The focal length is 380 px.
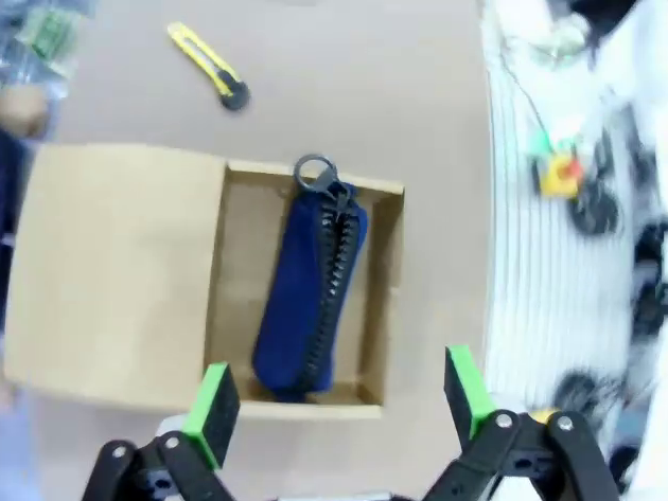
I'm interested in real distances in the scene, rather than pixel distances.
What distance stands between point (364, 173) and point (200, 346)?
28.2 centimetres

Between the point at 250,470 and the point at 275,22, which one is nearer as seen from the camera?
the point at 250,470

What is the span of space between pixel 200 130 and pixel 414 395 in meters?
0.423

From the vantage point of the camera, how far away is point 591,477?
0.063 m

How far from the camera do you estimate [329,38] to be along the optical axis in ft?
1.556

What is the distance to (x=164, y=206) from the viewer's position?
0.323 meters

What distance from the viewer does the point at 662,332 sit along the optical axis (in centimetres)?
72.2

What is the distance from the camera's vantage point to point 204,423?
10.7cm

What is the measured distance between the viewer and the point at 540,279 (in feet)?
2.299

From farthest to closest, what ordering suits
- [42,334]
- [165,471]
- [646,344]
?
1. [646,344]
2. [42,334]
3. [165,471]

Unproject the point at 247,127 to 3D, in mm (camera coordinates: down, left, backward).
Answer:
(-147, 103, -439)

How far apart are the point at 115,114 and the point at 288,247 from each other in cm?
27.5

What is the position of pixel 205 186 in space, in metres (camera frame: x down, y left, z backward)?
(-0.058, 0.118, -0.337)

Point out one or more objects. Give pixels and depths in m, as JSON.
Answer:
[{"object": "yellow-and-black utility knife", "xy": [205, 65], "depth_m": 0.422}, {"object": "navy fabric zip pouch", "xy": [312, 292], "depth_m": 0.354}, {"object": "open brown cardboard box", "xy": [110, 270], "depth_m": 0.303}]

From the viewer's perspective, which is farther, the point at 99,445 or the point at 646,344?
the point at 646,344

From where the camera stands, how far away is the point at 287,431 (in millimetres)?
421

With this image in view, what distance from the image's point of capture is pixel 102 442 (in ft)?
1.182

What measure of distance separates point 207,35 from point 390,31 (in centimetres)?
26.1
